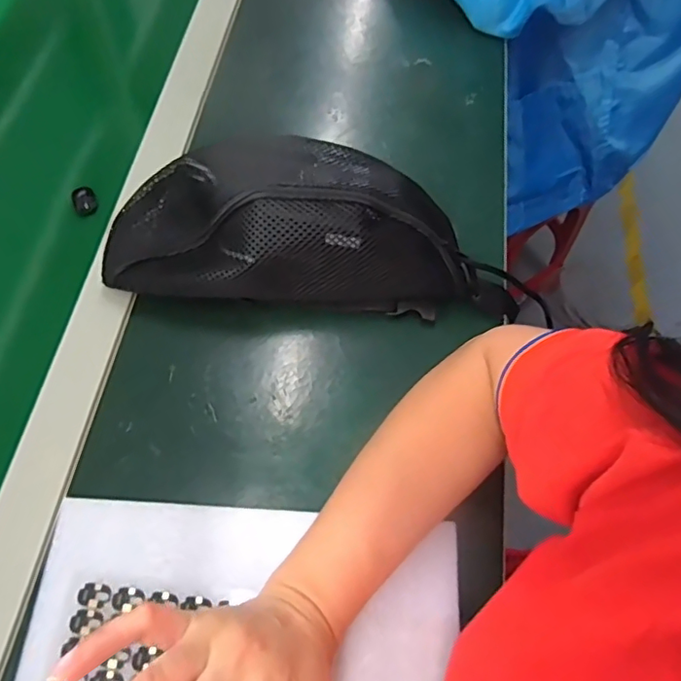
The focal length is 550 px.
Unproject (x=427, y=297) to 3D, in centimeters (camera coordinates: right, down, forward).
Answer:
(7.0, -3.5, 44.2)

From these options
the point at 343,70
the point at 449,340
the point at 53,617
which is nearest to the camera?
the point at 53,617

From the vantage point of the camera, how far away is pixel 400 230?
0.418m

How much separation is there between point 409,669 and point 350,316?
0.245 m

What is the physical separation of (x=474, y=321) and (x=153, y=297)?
25.6 centimetres

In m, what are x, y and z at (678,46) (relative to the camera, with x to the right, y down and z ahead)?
(0.443, -0.386, 0.726)

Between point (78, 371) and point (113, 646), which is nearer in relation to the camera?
point (113, 646)

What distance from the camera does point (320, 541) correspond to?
1.083ft

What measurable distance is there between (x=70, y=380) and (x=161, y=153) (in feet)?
0.773

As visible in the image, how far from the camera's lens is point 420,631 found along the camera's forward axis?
0.342 m

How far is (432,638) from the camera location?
0.341 m

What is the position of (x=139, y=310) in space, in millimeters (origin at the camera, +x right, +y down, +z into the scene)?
(-156, -23, 429)

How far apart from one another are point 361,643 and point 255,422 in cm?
15.9

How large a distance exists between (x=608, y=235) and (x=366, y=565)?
1230 mm

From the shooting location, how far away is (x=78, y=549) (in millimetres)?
350

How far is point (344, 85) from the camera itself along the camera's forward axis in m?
0.711

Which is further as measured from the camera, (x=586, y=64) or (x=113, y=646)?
(x=586, y=64)

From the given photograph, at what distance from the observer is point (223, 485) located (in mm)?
374

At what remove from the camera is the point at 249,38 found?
2.249ft

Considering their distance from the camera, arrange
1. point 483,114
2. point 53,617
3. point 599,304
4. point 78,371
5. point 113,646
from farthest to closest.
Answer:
point 599,304
point 483,114
point 78,371
point 53,617
point 113,646

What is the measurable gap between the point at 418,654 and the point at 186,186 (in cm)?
37.1

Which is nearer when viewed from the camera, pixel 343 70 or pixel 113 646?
pixel 113 646

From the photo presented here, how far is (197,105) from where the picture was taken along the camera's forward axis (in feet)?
1.773
